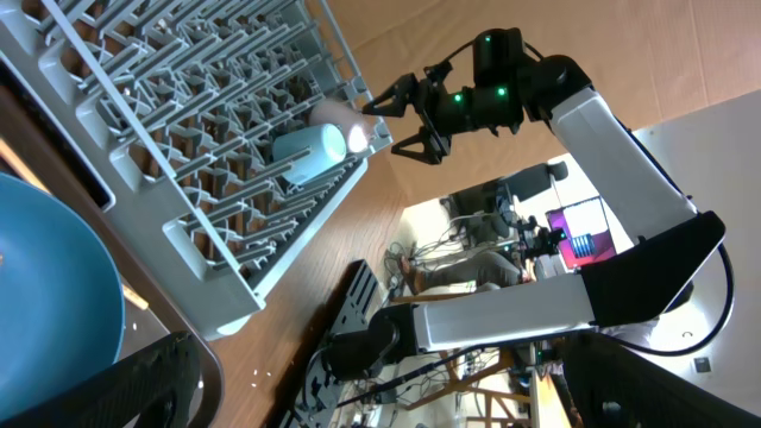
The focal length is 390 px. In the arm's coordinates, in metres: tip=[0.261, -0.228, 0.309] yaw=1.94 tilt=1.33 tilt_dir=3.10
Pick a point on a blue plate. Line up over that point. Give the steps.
Blue plate: pixel (62, 301)
Going straight down, the gripper lands: left of the picture
Gap right in the picture ≈ 0.026 m
Gap up in the picture ≈ 0.089 m
Picture right, in the arm's axes = (cos(yaw), sin(yaw)) = (cos(1.94), sin(1.94)) = (-0.361, 0.933)
Picture up, in the arm's axes = (-sin(yaw), cos(yaw)) = (-0.933, -0.361)
Move = gap right × picture right + gap up × picture up = 0.026 × (-0.361, 0.933) + 0.089 × (-0.933, -0.361) = (-0.092, -0.008) m
Goal = tip + move = (0.261, -0.228) + (-0.092, -0.008) = (0.169, -0.236) m
Distance to move = √((-0.092)² + (-0.008)²) = 0.092 m
Lined up before moving (within 0.02 m)? 0.092 ≥ 0.02, so no
